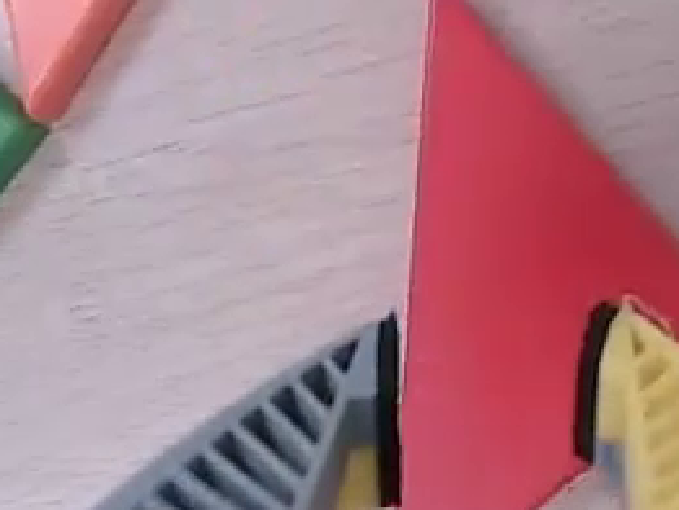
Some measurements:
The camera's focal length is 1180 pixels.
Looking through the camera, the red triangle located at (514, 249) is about 17.1 centimetres away.
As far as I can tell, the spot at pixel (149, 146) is 18.6 centimetres from the camera.
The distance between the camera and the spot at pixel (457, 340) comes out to 17.4 centimetres.
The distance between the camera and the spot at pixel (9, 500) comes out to 19.3 centimetres.
